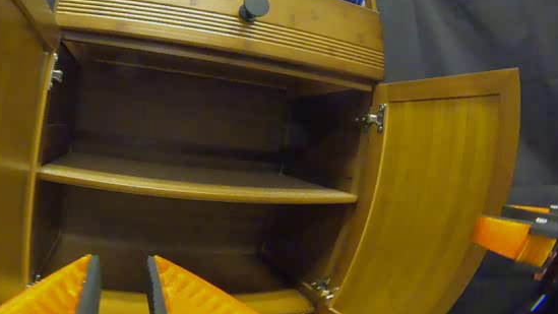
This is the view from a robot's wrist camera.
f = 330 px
Find the distance between pixel 66,3 and the camera. A rough figure will do. Answer: About 0.32 m
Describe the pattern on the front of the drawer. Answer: Horizontal parallel grooves
What distance separates pixel 139,182 from the camera? A rough figure will do. Answer: About 0.41 m
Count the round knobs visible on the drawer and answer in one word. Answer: One
Which of the black knob at 253,5 or pixel 151,171 is the shorter distance from the camera? Answer: The black knob at 253,5
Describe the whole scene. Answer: A wooden cabinet stands with its doors open, showing an empty, dark interior divided by a shelf, with a drawer above. Orange gripper fingers reach in from the bottom left, and another orange and black device is at the right edge. Dark fabric-like material is visible behind the cabinet at the upper right.
